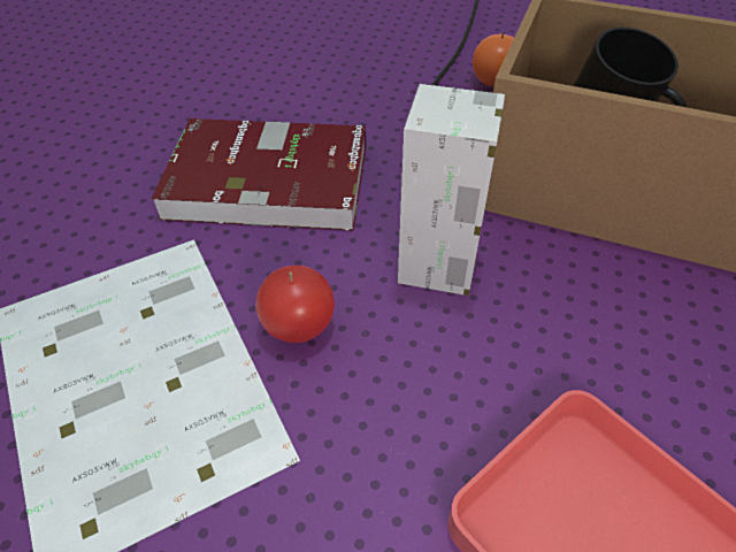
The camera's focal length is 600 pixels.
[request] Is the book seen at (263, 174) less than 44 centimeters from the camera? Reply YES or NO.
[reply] NO.
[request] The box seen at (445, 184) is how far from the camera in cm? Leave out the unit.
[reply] 51.6
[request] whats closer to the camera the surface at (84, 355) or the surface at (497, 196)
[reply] surface at (84, 355)
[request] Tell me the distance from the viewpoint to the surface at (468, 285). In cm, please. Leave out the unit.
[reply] 60.6
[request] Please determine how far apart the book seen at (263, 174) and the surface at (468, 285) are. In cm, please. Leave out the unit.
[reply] 27.5
